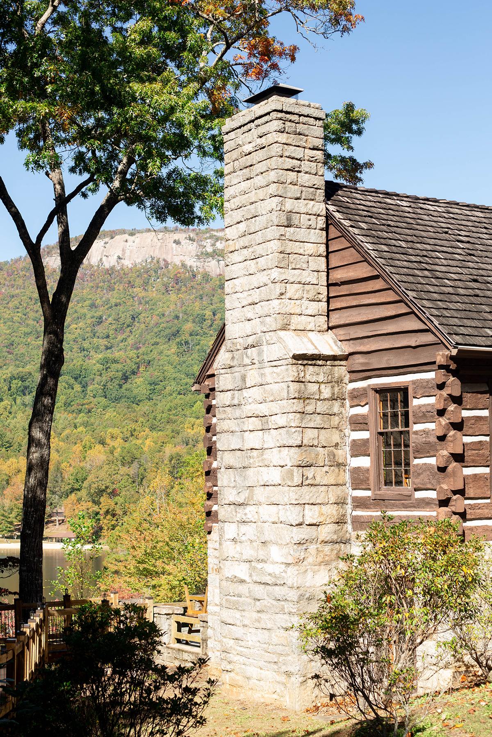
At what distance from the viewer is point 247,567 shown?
11.1 metres

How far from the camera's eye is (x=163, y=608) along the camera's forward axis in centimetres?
1625

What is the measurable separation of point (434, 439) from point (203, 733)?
476 cm

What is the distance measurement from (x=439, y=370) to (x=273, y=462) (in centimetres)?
270

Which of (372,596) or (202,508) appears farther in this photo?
(202,508)

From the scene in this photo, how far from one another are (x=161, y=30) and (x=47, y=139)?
3905mm

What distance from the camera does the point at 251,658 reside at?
430 inches

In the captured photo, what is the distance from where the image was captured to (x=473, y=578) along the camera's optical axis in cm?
820

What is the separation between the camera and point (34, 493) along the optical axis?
15.4 m

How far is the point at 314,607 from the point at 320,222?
18.3 ft

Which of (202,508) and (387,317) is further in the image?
(202,508)

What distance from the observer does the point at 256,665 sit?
1083 cm

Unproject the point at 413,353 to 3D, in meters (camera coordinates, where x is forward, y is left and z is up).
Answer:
(10.06, -2.21, 0.19)

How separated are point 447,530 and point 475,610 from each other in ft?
3.21

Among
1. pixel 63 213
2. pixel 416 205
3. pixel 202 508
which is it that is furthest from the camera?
pixel 202 508

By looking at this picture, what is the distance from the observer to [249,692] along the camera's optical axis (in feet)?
35.9

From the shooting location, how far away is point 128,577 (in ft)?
116

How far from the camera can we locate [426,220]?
12.5 m

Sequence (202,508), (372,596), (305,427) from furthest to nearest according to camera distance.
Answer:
(202,508)
(305,427)
(372,596)

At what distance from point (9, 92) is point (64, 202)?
2.49 m

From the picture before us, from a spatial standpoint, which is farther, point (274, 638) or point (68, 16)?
point (68, 16)

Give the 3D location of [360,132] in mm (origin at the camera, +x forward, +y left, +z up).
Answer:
(22656, -3410, 7045)

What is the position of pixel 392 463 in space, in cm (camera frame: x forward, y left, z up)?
(1102, -212, -137)
